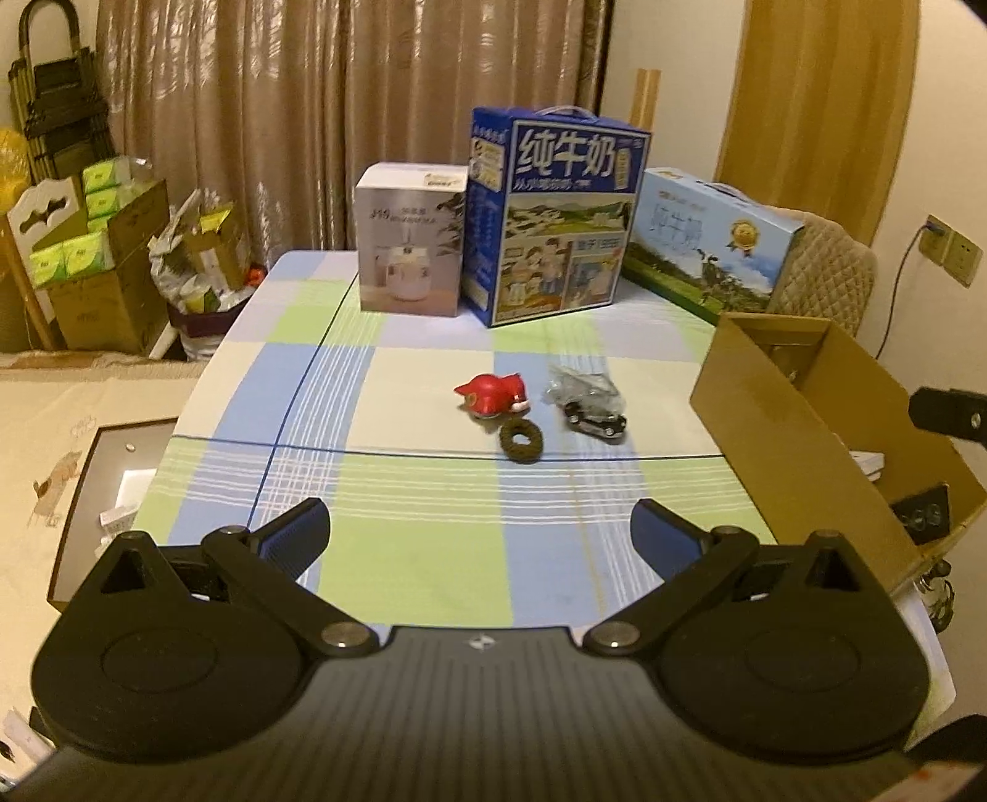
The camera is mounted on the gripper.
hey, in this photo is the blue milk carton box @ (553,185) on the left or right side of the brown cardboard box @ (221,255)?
right
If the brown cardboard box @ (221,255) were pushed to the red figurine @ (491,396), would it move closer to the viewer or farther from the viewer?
closer
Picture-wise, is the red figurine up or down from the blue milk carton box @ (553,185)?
down
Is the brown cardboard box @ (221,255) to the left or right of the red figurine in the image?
left
